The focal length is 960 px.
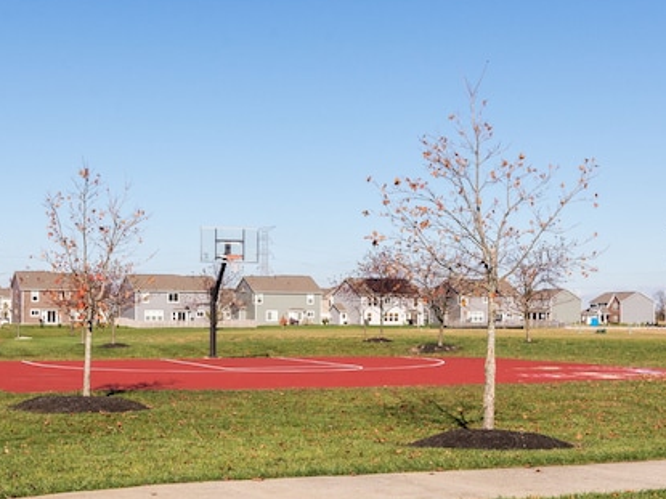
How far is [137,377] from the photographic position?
2931 cm

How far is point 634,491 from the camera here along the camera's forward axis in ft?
33.6

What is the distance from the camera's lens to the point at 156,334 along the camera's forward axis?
205 feet

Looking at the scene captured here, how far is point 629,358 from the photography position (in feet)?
132

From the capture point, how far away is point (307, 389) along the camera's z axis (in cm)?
2510

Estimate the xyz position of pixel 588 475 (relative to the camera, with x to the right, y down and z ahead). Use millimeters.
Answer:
(3020, 2686, 11430)

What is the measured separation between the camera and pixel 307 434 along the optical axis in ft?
51.8

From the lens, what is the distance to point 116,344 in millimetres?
49336

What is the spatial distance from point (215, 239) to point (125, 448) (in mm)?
41548

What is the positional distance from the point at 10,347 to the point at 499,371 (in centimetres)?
2731

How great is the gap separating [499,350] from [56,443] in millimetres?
36192

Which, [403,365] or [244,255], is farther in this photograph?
[244,255]

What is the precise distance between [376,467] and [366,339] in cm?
4264

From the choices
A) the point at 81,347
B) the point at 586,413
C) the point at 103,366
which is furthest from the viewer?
the point at 81,347

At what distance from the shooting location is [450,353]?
47.0 metres

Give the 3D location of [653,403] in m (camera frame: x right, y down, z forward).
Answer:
(7.08, 3.41, 21.46)

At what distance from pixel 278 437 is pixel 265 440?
0.52 m

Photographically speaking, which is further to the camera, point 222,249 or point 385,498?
point 222,249

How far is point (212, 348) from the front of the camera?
4062cm

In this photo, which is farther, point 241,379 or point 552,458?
point 241,379

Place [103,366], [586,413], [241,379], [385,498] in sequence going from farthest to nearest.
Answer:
[103,366]
[241,379]
[586,413]
[385,498]

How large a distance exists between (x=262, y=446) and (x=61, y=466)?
130 inches

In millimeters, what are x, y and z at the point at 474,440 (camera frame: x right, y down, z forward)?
(2051, 2782, 13953)
